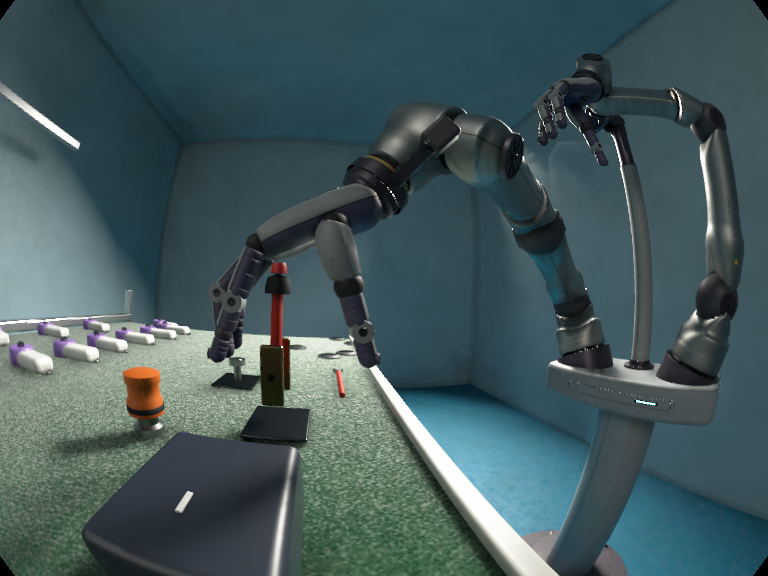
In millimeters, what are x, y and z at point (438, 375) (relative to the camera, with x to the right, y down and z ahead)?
(628, 1007, 3104)

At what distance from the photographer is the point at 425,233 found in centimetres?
313.6

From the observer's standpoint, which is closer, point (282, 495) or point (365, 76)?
point (282, 495)

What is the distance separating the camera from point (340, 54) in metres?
1.611

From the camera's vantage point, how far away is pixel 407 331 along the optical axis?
3.049 meters

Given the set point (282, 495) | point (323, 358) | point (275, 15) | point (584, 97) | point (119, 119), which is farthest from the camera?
point (119, 119)

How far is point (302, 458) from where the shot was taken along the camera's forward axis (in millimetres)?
275

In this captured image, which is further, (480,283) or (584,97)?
(480,283)

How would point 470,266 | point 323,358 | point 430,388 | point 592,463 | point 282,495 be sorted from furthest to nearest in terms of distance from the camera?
point 470,266, point 430,388, point 323,358, point 592,463, point 282,495

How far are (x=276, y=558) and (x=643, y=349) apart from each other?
2.588 feet

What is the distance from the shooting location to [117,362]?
456mm

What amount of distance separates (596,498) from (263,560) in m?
0.802

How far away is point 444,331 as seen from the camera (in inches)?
123.48

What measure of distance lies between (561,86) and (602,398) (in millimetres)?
602

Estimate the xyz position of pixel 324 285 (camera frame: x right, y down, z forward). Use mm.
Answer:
(-619, -26, 2891)

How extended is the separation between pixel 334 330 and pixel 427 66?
2.623 m

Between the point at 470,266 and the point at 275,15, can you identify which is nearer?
the point at 275,15

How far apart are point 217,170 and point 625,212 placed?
3823 mm

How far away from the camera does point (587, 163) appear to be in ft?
5.051

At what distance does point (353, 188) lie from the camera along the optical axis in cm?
22.2

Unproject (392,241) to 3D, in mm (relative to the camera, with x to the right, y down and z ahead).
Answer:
(93, -508, 3055)

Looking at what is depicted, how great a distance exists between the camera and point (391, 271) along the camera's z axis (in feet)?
9.972

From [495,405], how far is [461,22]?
315.8cm
